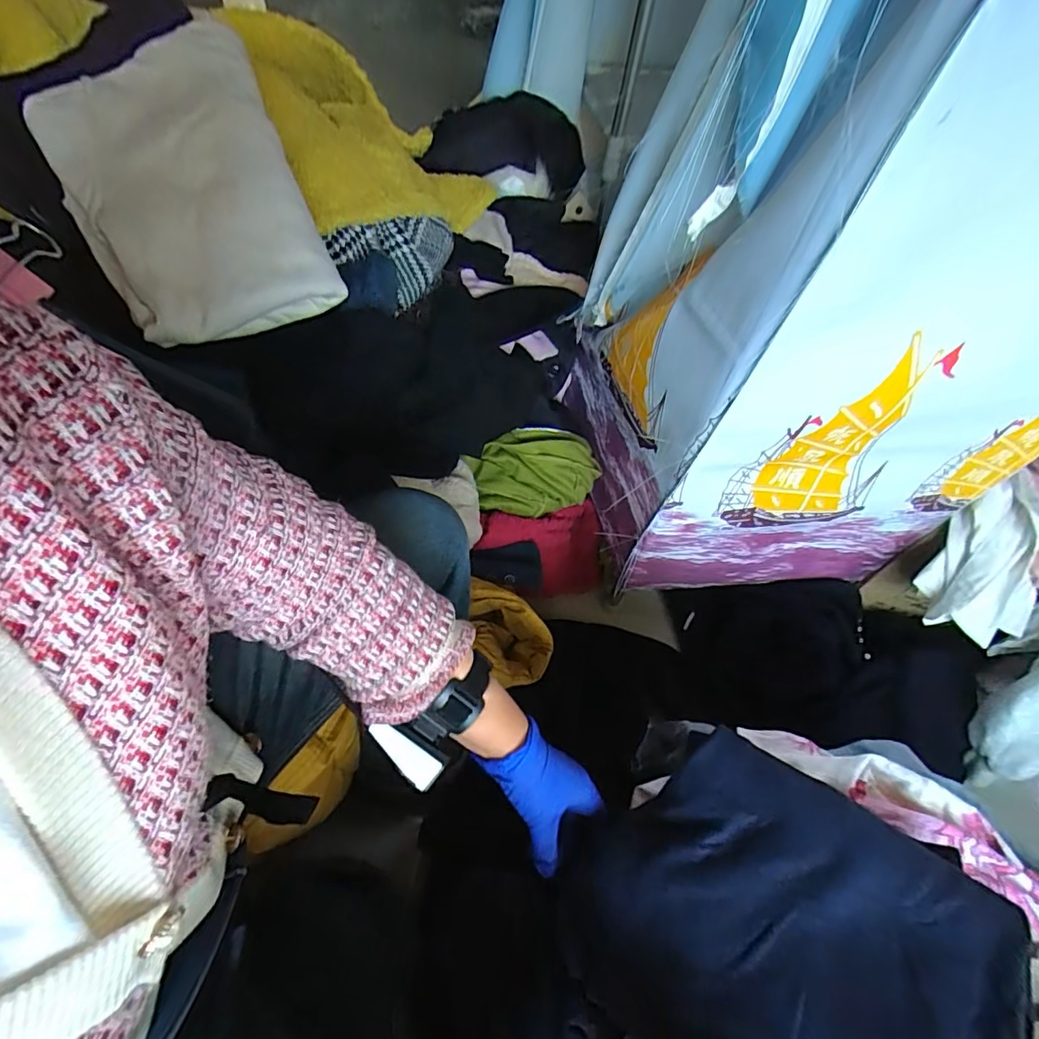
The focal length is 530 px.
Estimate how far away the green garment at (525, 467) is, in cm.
84.5
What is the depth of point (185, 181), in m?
0.466
